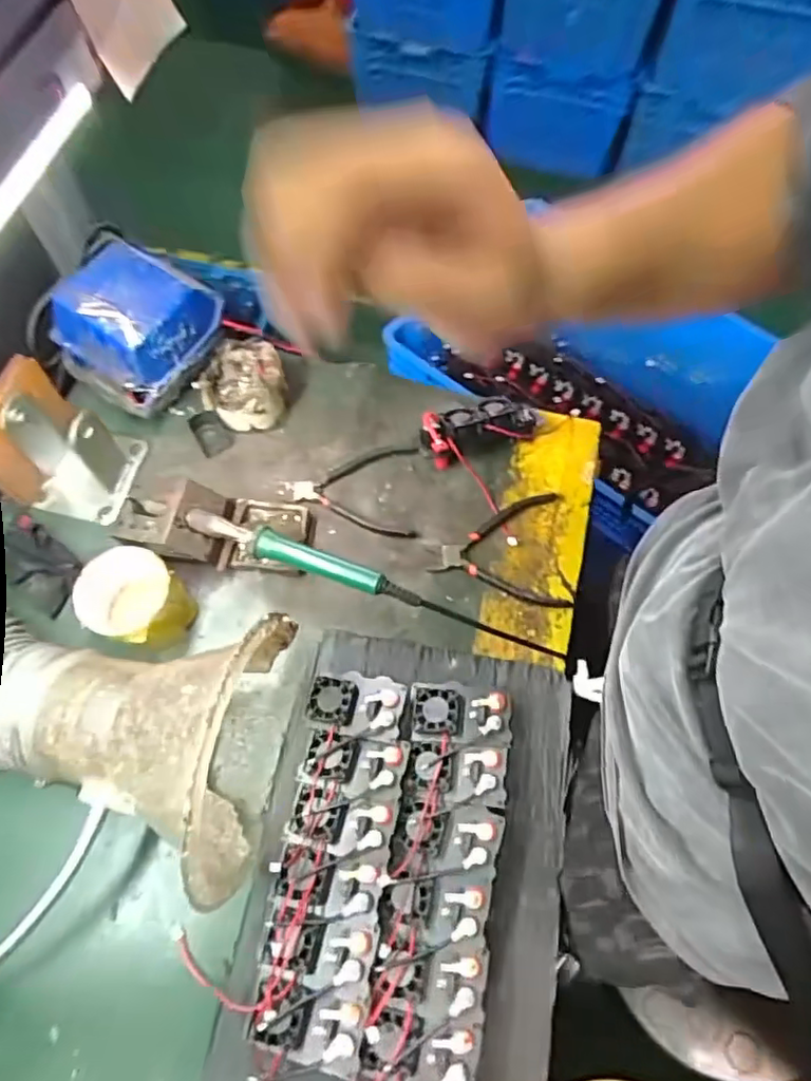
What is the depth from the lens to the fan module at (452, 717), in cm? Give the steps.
Edge pixels: (408, 711), (510, 717)
Real span across the line of sight ≈ 9.4 cm
Span in the image = sqrt((510 - 408)^2 + (717 - 711)^2) = 102 px
Focal length ≈ 640 px
Depth = focal length * real span / span in the image = 640 * 9.4 / 102 = 59.0 cm
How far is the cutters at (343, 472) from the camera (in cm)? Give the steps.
Edge pixels: (281, 483), (418, 537)
Real span across the line of sight ≈ 15.7 cm
Span in the image = sqrt((418 - 281)^2 + (537 - 483)^2) = 147 px
Depth = focal length * real span / span in the image = 640 * 15.7 / 147 = 68.4 cm
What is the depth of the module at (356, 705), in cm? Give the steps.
Edge pixels: (308, 697), (404, 711)
Real span across the line of sight ≈ 8.9 cm
Span in the image = sqrt((404 - 308)^2 + (711 - 697)^2) = 97 px
Depth = focal length * real span / span in the image = 640 * 8.9 / 97 = 58.7 cm
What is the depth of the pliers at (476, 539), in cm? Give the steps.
Edge pixels: (431, 572), (559, 496)
Real span across the line of sight ≈ 15.3 cm
Span in the image = sqrt((559 - 431)^2 + (572 - 496)^2) = 149 px
Depth = focal length * real span / span in the image = 640 * 15.3 / 149 = 65.7 cm
